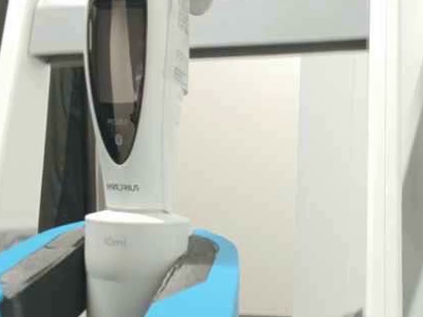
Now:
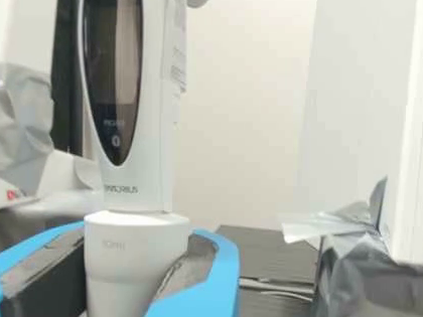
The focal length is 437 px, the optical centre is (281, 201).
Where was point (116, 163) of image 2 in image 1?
on the gripper
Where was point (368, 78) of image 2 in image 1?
[346, 186]
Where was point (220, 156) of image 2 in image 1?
[226, 229]
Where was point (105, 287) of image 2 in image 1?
moved
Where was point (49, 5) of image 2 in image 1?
[33, 163]
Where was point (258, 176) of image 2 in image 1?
[265, 246]
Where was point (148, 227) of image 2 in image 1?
moved
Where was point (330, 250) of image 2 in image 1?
out of view
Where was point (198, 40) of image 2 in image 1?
[199, 121]
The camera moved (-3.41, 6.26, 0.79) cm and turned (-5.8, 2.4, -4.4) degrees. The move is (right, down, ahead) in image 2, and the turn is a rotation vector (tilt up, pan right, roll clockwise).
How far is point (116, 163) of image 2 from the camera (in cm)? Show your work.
Same point in image 1: it moves with the camera, so can't triangulate
Depth ≈ 11.2 cm
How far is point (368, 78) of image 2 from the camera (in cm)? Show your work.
Same point in image 1: (346, 186)
Lens distortion: small
Corrected for the turn = (346, 186) rotated by (5.8, -2.4, 4.4) degrees = (331, 146)
Shift in y = 146 - 78 = 68 px
Pixels from centre = 146 - 201 = -55 px
Depth = (focal length × move down - pixels from centre × move ahead) / shift = (437 × 6.26 - (-55) × 0.79) / 68 = (2735.62 - (-43.45)) / 68 = 2779.07 / 68 = 40.9 cm
